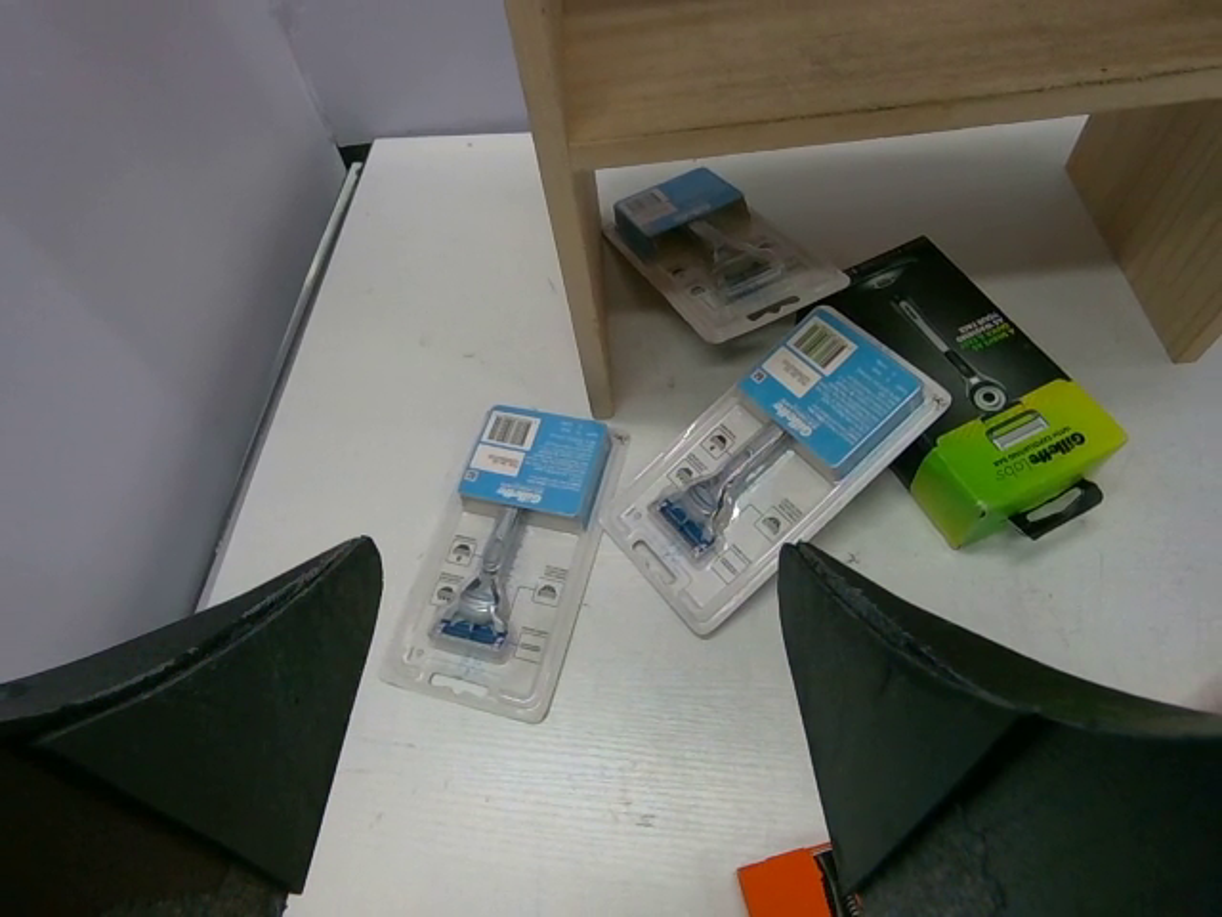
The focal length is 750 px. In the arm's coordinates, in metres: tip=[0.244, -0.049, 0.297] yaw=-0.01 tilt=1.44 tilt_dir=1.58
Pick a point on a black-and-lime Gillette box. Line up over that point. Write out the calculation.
Black-and-lime Gillette box: pixel (1007, 457)
Spot straight below the gripper: (653, 787)
Error right in the image ~ 0.198 m
Error up in the image ~ 0.159 m
Image right, in the arm's axes = (cos(yaw), sin(yaw)) = (cos(-0.01), sin(-0.01)) = (1.000, -0.010)
Image up, in the arm's axes = (-sin(yaw), cos(yaw)) = (0.010, 1.000)
Move = error right * image right + error up * image up = 0.198 * (1.000, -0.010) + 0.159 * (0.010, 1.000) = (0.200, 0.157) m
New position = tip + move = (0.244, -0.049) + (0.200, 0.157) = (0.444, 0.108) m
Distance to move = sqrt(0.200**2 + 0.157**2) = 0.254 m
Lined up already (within 0.02 m)? 0.254 >= 0.02, so no
